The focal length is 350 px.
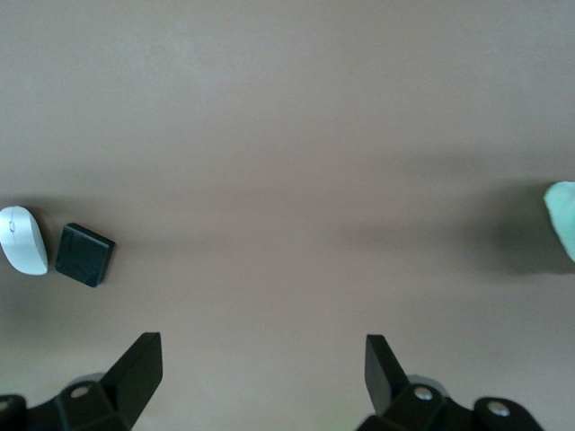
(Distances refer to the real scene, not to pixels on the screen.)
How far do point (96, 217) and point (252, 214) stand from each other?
0.237 meters

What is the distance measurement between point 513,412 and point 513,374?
21.28 inches

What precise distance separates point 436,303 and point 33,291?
0.640 metres

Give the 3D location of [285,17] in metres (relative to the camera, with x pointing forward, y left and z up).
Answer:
(0.400, 0.005, 0.231)

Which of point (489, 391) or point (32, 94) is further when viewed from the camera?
point (489, 391)

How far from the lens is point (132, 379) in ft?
0.398

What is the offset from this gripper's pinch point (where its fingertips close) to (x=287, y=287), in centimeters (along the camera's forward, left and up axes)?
(35.1, -0.8, -4.5)

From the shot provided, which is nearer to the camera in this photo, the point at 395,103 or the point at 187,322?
the point at 395,103

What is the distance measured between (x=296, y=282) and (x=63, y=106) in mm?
401

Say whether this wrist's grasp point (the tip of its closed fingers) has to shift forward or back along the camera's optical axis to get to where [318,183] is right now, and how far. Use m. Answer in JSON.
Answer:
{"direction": "forward", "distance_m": 0.295}

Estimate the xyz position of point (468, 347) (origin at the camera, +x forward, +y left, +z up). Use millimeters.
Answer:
(513, -266, -195)

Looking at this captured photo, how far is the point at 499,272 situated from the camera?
470 millimetres

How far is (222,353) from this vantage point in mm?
567

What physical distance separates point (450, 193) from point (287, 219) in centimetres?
21.6

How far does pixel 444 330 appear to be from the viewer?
1.670 ft

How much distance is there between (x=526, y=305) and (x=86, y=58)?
0.675 metres

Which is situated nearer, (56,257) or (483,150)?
(483,150)

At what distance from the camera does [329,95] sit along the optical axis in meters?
0.422

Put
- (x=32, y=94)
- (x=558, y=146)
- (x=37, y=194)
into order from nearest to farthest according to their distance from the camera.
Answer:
(x=558, y=146) < (x=32, y=94) < (x=37, y=194)

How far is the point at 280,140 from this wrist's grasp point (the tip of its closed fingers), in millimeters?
323

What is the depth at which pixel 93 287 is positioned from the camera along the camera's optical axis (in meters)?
0.554

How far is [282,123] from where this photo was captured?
1.440 ft

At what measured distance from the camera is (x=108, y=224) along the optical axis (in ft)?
1.685

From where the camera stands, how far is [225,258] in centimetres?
51.0

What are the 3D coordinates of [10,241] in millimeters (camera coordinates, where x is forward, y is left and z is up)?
(500, 406, -35)

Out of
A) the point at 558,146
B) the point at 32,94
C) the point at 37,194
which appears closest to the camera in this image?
the point at 558,146

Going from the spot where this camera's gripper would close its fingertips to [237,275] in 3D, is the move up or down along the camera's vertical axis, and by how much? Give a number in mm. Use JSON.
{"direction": "down", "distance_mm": 27}
